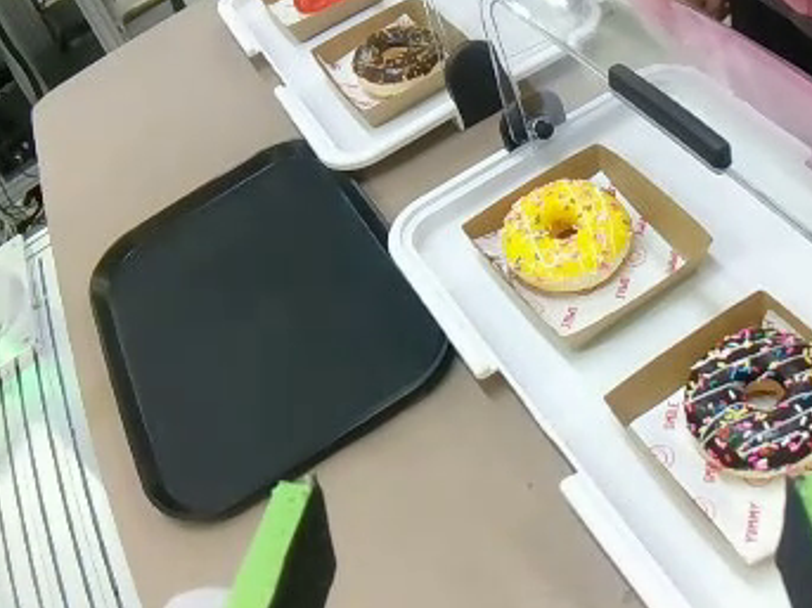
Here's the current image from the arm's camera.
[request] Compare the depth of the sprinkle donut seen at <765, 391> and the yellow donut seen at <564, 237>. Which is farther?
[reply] the yellow donut
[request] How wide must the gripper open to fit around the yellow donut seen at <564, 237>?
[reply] 3.6 inches
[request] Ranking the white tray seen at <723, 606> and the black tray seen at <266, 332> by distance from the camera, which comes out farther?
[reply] the black tray
